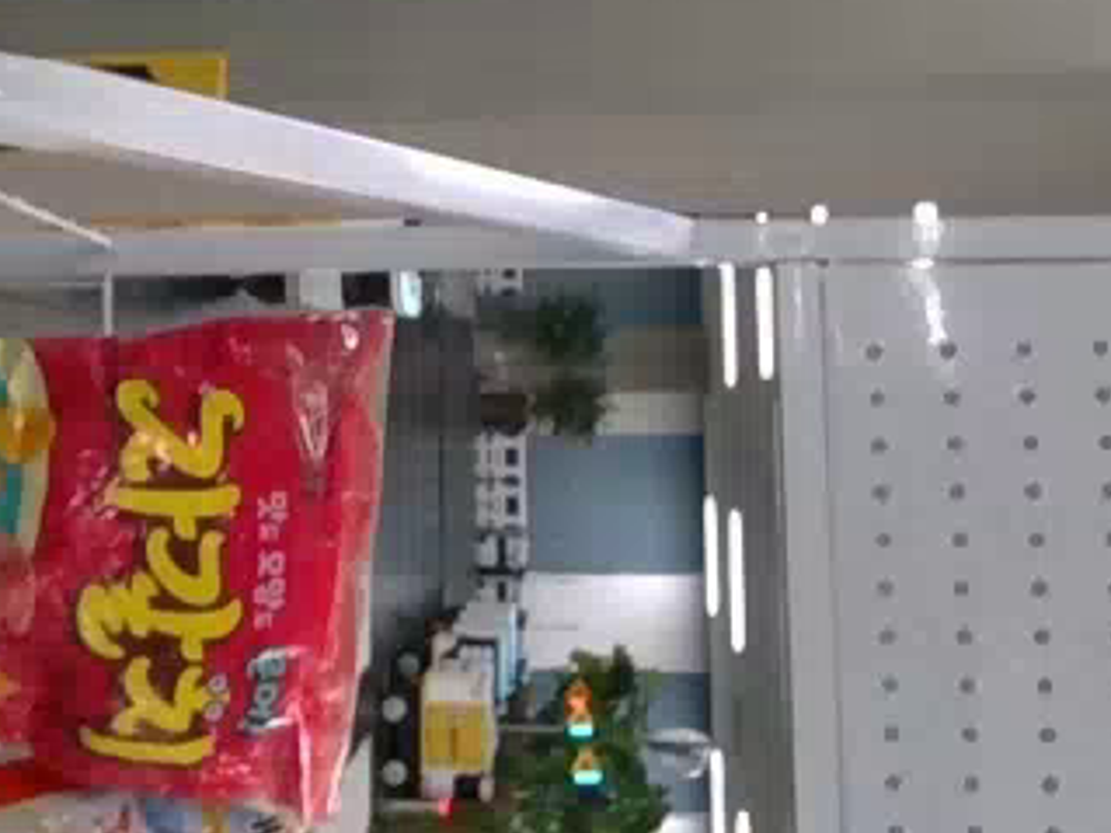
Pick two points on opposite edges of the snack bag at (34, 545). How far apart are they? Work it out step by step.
Physical size ≈ 12.9 cm
Edge pixels: (16, 743), (54, 340)
Size in pixels = sqrt((54 - 16)^2 + (743 - 340)^2) = 405 px
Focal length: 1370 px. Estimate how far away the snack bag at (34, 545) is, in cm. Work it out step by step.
Depth = focal length * physical size / size in pixels = 1370 * 12.9 / 405 = 43.6 cm
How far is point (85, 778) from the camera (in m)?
0.441
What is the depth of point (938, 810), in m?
0.453
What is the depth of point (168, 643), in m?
0.424
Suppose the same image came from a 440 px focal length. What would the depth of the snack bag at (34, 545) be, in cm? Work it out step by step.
Depth = focal length * physical size / size in pixels = 440 * 12.9 / 405 = 14.0 cm
